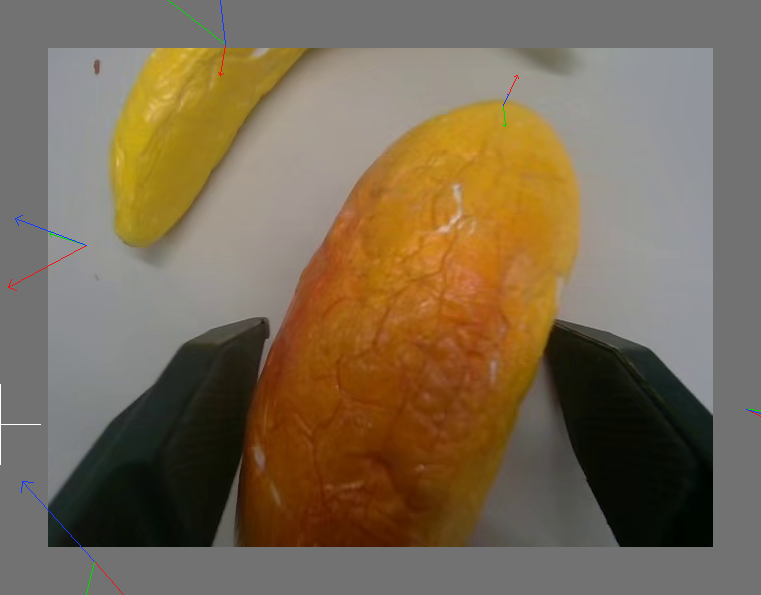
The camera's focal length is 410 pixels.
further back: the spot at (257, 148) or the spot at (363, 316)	The spot at (257, 148)
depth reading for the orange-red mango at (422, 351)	2.3 inches
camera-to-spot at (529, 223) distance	2.6 inches
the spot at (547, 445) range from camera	3.2 inches
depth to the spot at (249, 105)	4.7 inches
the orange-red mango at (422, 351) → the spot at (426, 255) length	0.6 inches
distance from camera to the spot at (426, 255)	2.4 inches
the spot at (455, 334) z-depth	2.3 inches
